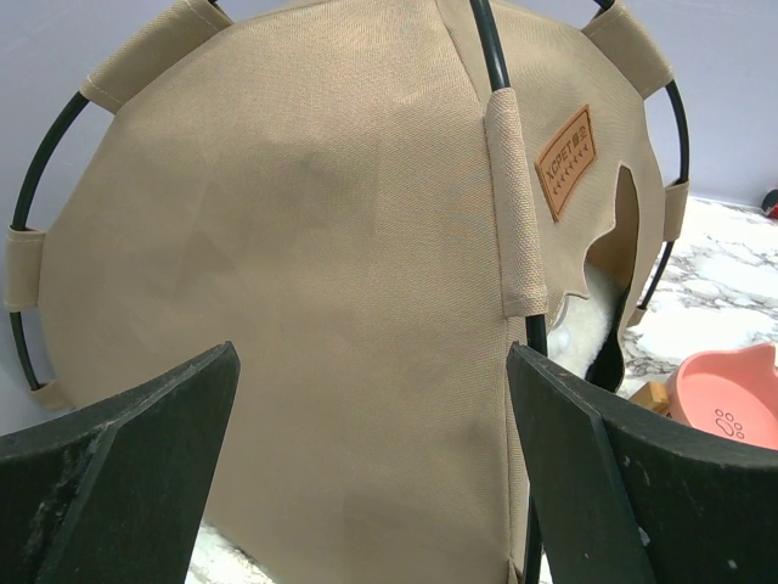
**Question:** my fingertips and the tan fabric at [614, 31], less than 37 cm apart?
**Answer:** Yes

